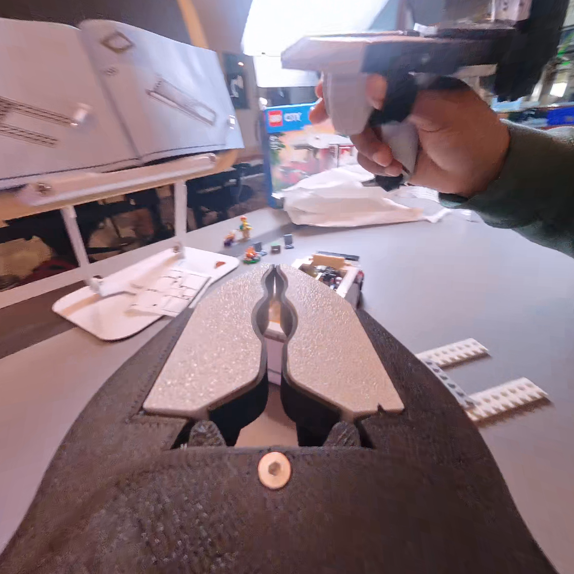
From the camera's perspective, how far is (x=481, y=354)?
25.3 centimetres

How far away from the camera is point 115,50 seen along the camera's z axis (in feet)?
0.857

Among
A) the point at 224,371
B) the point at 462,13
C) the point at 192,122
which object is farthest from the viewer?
the point at 462,13

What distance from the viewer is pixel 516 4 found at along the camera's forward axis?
17.2 cm

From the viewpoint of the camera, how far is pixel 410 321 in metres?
0.296

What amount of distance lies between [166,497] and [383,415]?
4.7 cm

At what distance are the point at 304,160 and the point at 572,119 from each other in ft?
8.873

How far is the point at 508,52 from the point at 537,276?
0.288 metres

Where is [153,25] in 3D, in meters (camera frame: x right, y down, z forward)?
(-0.155, -0.302, 0.305)

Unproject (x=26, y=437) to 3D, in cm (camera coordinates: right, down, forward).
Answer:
(-20.0, 11.5, 20.1)

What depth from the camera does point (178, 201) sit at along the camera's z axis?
1.298ft

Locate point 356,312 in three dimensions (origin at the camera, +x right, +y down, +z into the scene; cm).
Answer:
(2.4, 0.9, 9.6)

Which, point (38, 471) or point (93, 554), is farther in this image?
point (38, 471)

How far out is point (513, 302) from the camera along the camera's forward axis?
1.035ft

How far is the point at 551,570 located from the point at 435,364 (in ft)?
0.699

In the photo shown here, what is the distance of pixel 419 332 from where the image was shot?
0.281 metres

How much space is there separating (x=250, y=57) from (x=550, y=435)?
2.679ft

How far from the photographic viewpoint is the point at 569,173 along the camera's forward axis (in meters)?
0.222

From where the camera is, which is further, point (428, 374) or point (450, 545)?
point (428, 374)

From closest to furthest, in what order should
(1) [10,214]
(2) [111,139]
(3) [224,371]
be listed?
(3) [224,371], (1) [10,214], (2) [111,139]

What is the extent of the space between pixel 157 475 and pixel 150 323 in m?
0.297

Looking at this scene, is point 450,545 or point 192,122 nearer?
point 450,545

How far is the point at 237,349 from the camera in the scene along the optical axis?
0.079 metres
